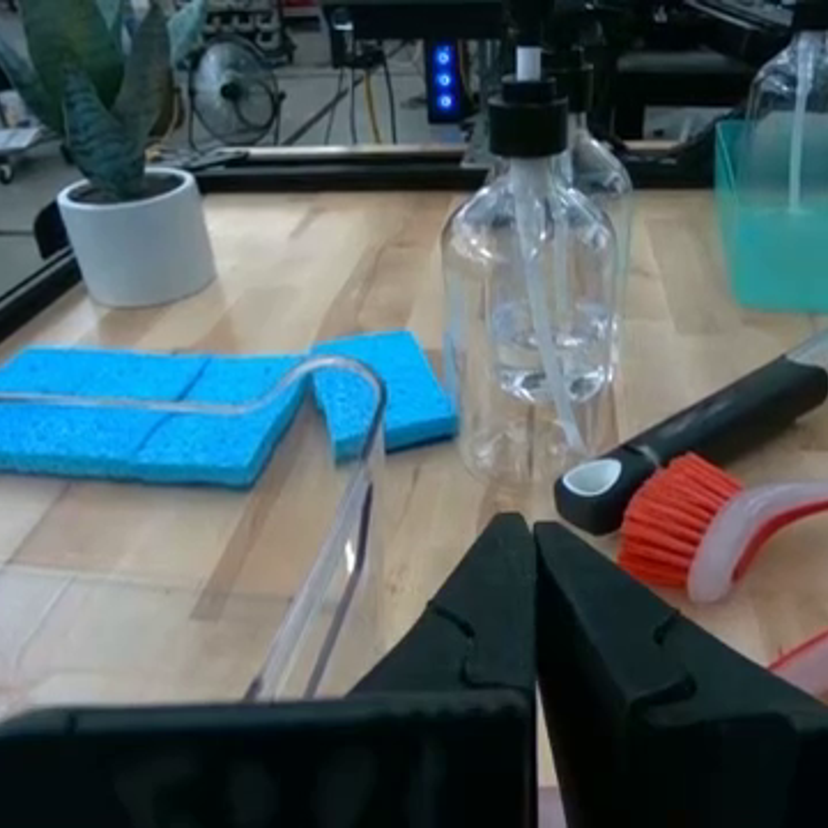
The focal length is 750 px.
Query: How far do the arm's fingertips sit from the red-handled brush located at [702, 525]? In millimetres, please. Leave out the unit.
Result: 224
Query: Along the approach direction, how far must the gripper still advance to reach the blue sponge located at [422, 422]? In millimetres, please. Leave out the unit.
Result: 271
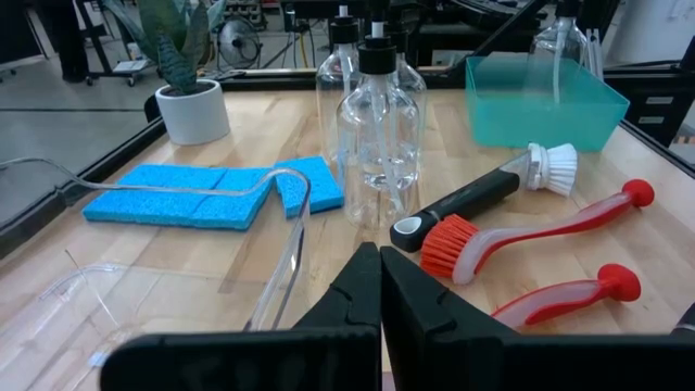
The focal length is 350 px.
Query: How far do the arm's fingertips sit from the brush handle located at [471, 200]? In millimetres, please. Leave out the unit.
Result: 288
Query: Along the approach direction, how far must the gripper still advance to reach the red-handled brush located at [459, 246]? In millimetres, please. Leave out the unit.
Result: 186
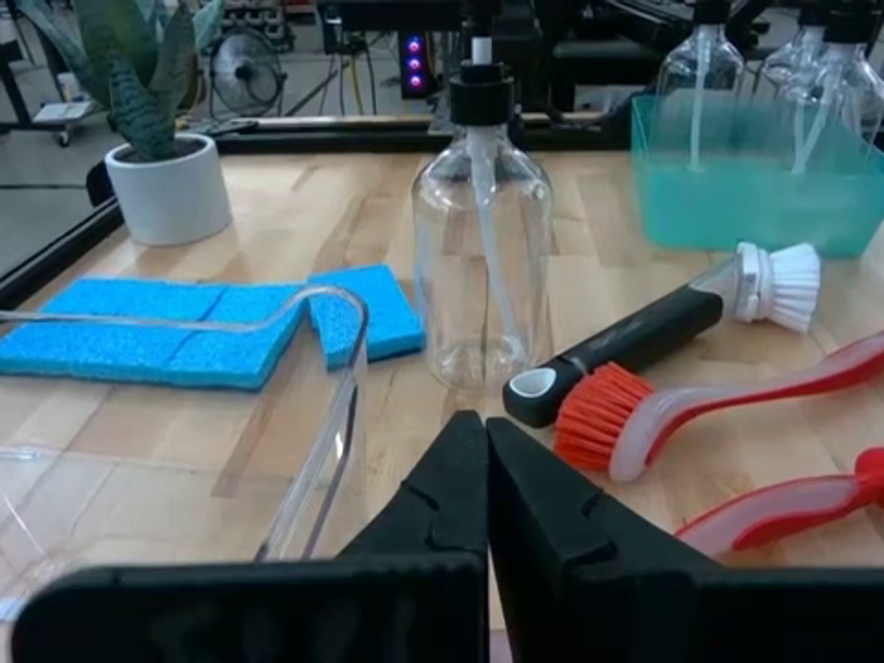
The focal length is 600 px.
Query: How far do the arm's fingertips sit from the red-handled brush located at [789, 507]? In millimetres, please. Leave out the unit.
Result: 230
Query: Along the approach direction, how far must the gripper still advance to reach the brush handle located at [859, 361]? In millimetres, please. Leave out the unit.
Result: 226
